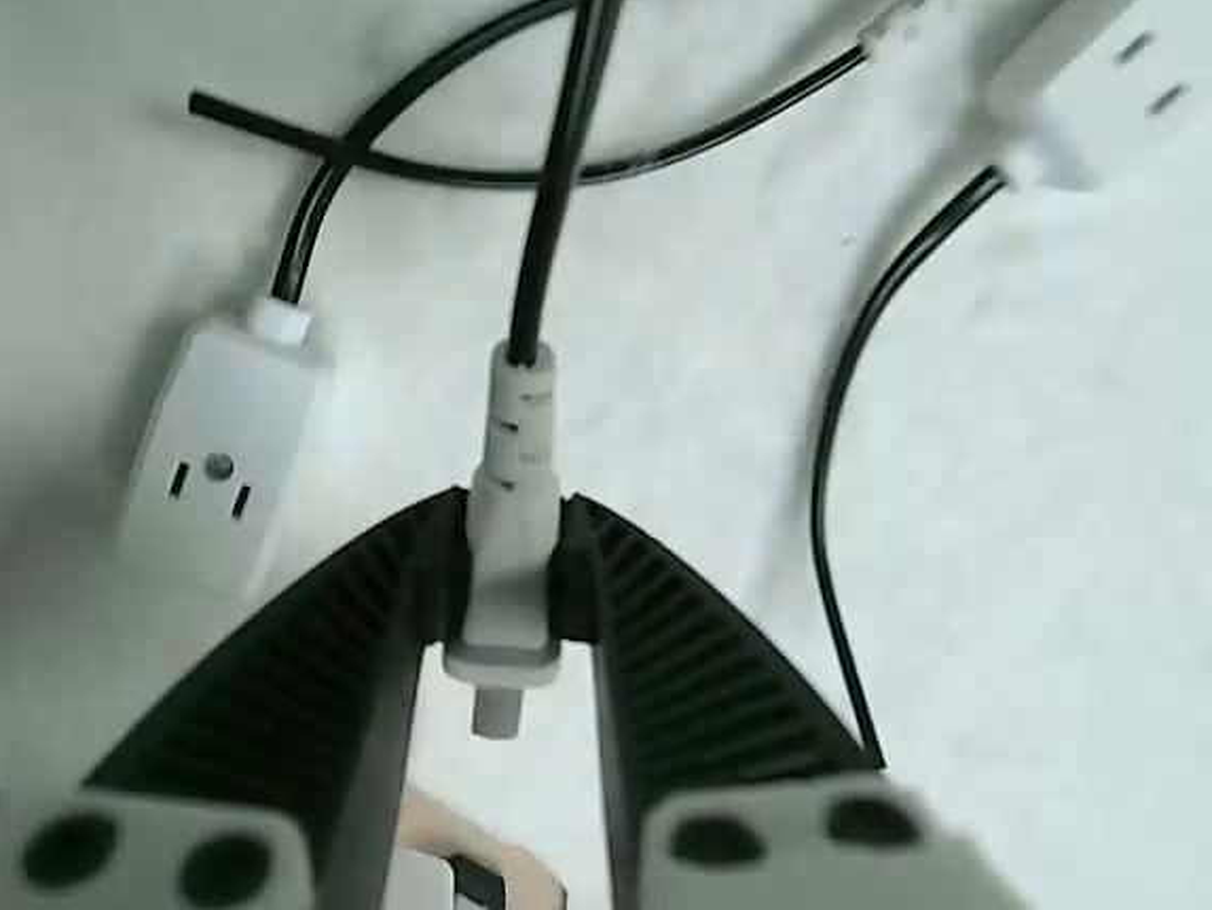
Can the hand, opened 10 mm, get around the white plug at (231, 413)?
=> no
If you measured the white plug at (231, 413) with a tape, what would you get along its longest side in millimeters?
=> about 54 mm
